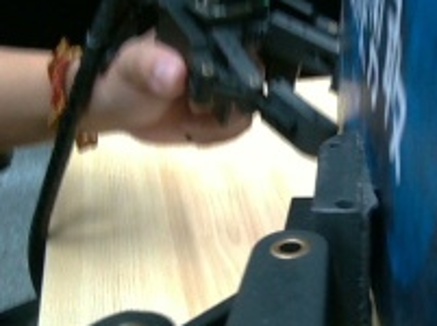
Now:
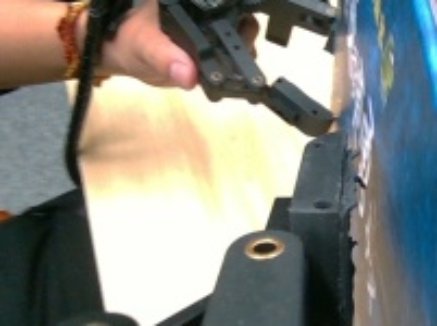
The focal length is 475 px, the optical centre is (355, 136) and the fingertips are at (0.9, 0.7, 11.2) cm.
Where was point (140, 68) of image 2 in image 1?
[125, 95]
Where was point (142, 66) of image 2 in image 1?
[128, 89]
